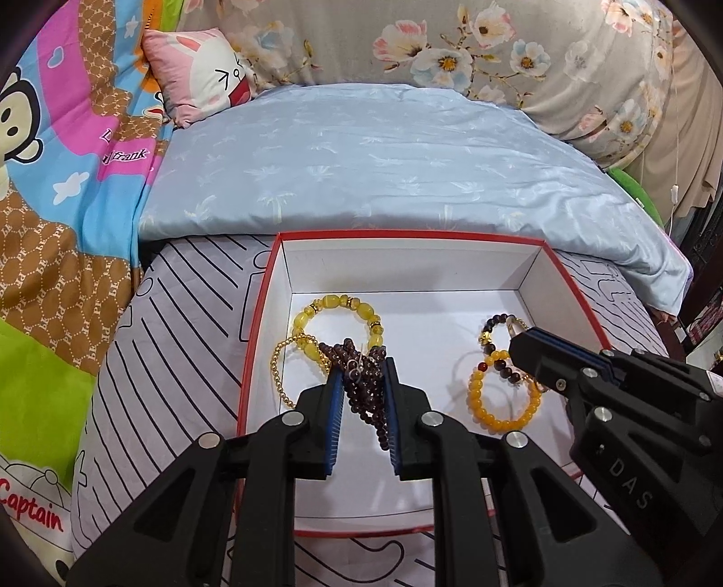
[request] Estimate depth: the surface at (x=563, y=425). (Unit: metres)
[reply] 0.159 m.
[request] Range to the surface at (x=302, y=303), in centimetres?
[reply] 22.9 cm from the camera.
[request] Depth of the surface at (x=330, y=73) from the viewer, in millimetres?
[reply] Around 737 mm.
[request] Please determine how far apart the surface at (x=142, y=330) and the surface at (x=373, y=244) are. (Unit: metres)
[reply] Straight line: 0.221 m.
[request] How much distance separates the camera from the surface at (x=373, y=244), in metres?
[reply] It's about 0.205 m away.
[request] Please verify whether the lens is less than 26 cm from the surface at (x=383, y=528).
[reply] Yes.
